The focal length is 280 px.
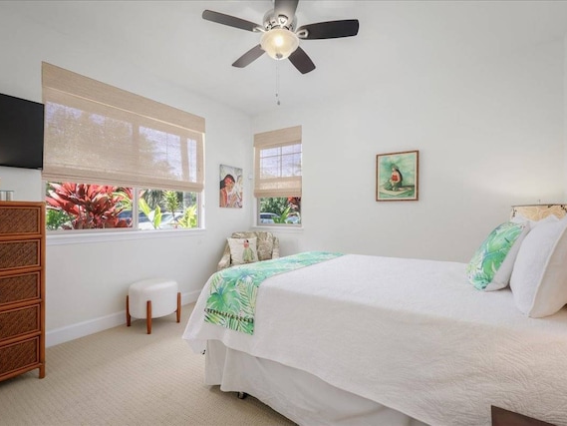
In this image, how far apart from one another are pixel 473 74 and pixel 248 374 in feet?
12.0

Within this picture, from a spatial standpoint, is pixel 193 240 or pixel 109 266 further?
pixel 193 240

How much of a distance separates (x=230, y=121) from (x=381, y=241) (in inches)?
111

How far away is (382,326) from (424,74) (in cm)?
323

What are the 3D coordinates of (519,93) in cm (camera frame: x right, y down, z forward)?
(239, -121, 298)

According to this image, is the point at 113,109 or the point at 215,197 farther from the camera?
the point at 215,197

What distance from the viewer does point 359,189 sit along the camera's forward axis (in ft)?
12.6

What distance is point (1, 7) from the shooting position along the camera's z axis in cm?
216

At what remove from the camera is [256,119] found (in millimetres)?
4708

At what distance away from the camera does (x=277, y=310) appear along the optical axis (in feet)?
5.19

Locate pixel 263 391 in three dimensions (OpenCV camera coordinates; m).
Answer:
(-0.12, 1.05, 1.67)

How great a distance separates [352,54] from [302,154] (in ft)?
5.17

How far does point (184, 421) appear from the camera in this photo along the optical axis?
5.23 feet

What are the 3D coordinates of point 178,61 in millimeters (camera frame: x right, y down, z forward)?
(-1127, -1625, 3002)

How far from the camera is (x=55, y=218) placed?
2.68 m

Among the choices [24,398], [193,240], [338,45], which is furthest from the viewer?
[193,240]

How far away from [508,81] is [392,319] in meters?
3.12

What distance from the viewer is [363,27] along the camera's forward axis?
2512mm

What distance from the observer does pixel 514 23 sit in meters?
2.54

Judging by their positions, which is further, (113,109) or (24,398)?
(113,109)

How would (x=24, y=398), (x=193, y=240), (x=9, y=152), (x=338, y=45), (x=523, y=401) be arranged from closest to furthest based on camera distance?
(x=523, y=401) → (x=24, y=398) → (x=9, y=152) → (x=338, y=45) → (x=193, y=240)

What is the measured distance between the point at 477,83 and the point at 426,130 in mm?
644

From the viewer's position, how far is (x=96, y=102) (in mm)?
2763
